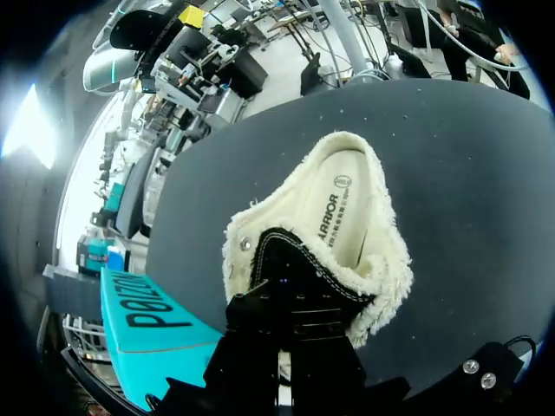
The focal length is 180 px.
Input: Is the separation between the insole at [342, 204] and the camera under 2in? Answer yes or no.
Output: no
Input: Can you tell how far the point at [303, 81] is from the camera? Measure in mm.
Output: about 776mm
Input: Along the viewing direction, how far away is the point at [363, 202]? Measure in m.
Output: about 0.138m
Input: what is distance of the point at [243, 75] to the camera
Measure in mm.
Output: about 1585mm
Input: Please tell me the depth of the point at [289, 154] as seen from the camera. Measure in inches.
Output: about 9.5in
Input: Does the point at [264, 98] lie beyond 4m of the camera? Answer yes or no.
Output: no
